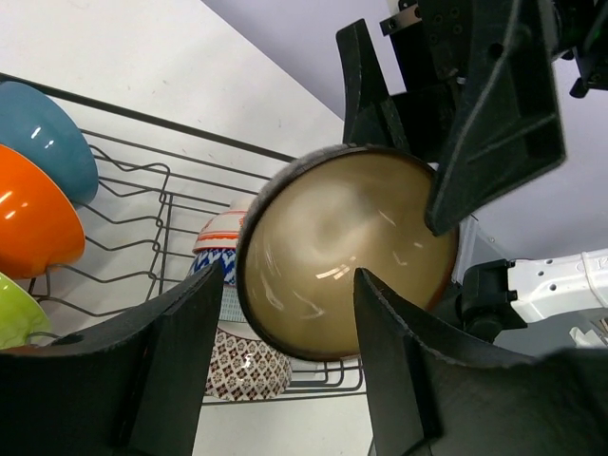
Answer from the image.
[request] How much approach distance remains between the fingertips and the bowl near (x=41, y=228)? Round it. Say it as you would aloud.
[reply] Nine centimetres
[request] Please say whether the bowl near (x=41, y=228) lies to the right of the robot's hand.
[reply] Nope
